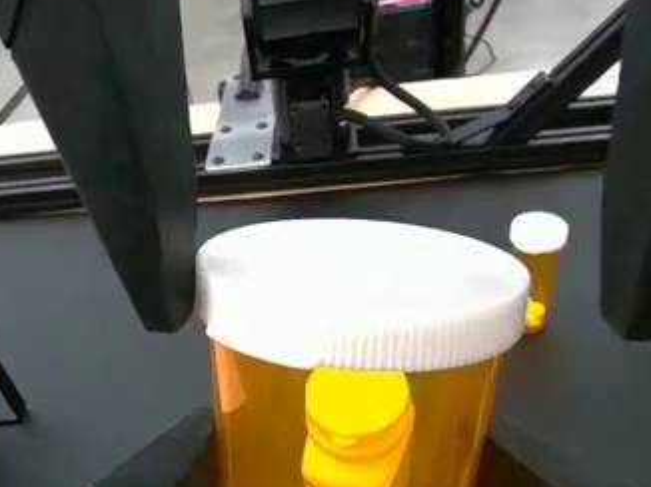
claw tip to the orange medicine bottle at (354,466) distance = 30 mm
